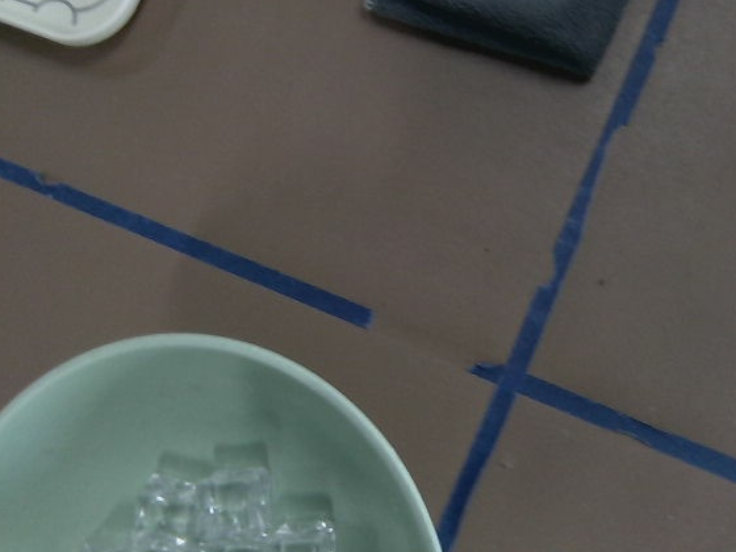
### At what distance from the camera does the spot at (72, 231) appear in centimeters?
32.5

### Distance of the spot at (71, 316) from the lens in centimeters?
31.9

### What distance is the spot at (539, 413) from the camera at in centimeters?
27.6

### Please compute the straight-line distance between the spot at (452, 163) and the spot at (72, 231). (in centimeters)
20.1

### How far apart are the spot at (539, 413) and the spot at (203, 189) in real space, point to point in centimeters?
20.0

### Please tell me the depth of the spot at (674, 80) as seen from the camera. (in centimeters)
28.5

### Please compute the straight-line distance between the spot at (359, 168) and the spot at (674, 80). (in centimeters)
15.8

